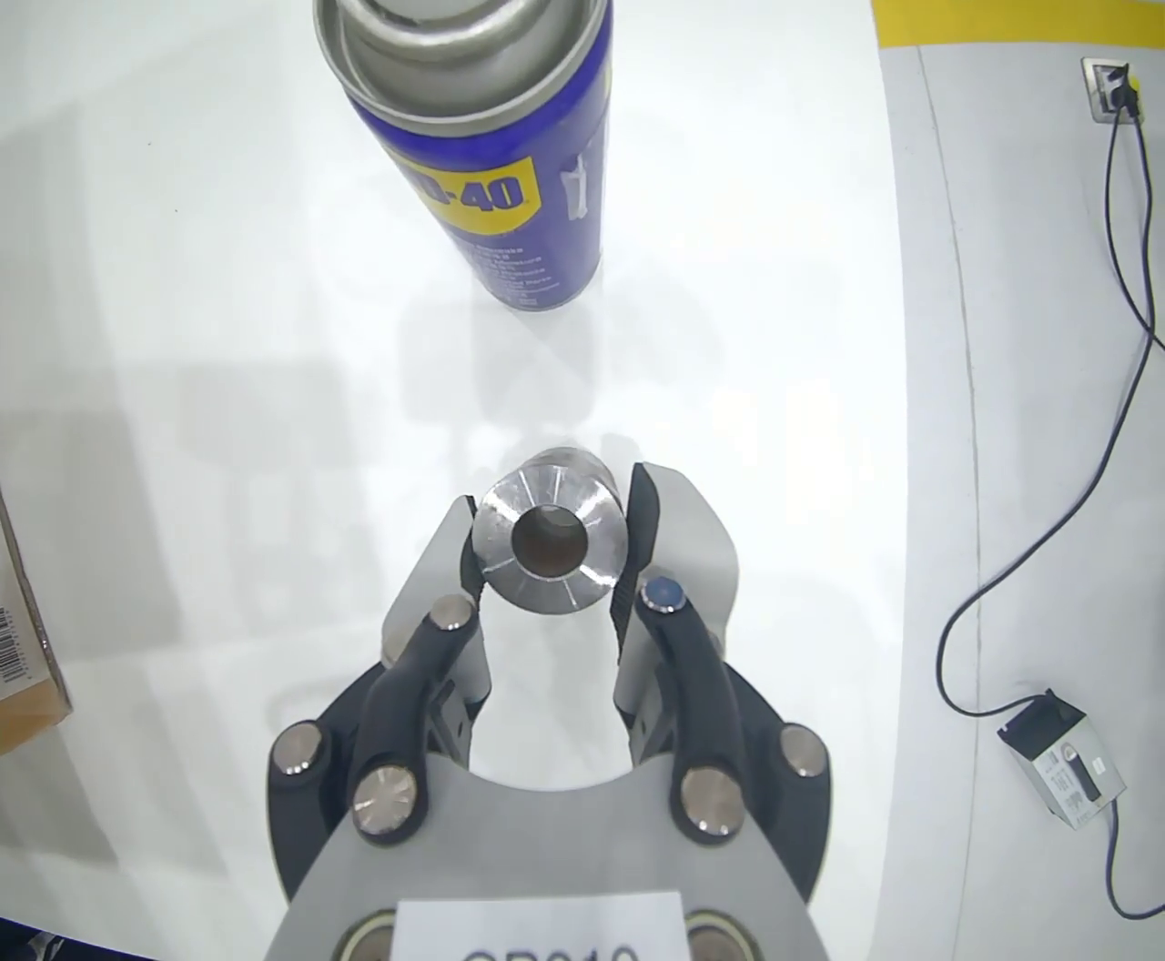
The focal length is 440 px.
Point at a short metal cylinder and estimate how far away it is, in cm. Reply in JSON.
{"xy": [554, 544], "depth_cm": 10.3}
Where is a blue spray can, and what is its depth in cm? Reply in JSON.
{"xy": [495, 155], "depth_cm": 6.6}
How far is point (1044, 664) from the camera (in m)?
0.735
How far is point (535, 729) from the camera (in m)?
0.174
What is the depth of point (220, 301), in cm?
15.7
